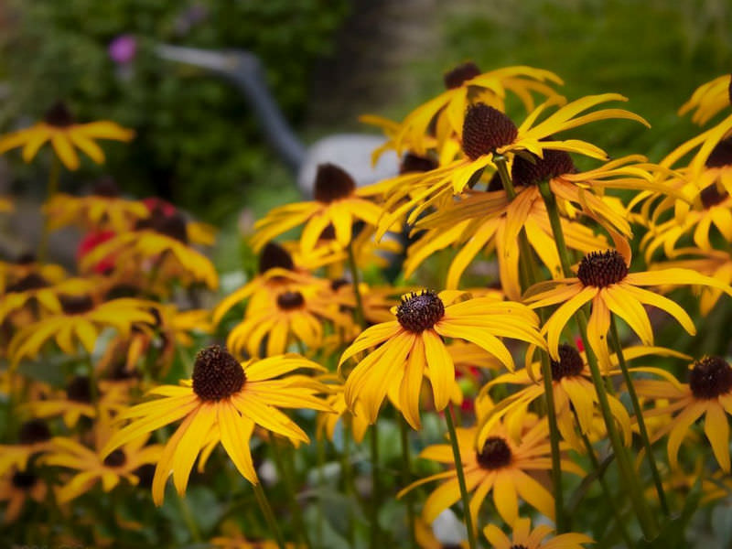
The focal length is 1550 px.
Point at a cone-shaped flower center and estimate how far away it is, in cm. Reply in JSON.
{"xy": [541, 167], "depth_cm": 48.3}
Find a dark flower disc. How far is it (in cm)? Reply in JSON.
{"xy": [217, 374], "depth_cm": 49.8}
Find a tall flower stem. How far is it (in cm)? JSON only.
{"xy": [545, 362], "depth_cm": 48.1}
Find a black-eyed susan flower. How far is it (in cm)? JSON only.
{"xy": [221, 411], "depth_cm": 49.3}
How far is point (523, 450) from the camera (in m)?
0.556
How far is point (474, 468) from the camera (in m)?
0.556
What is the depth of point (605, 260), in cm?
48.2
